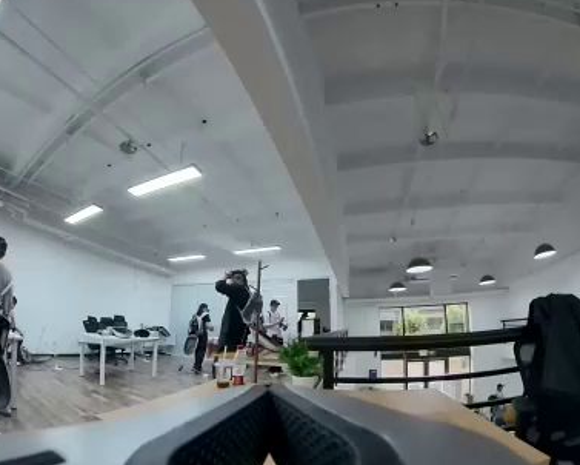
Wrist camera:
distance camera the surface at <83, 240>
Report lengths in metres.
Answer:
Around 4.37 m.
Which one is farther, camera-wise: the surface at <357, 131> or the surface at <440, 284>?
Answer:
The surface at <440, 284> is farther.
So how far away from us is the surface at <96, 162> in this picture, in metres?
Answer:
It's 3.22 m away.
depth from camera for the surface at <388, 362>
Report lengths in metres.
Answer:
It's roughly 6.72 m from the lens.
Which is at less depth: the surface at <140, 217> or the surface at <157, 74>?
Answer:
It looks like the surface at <157, 74> is nearer.
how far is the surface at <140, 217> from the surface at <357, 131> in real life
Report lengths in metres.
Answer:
That's roughly 5.06 m.
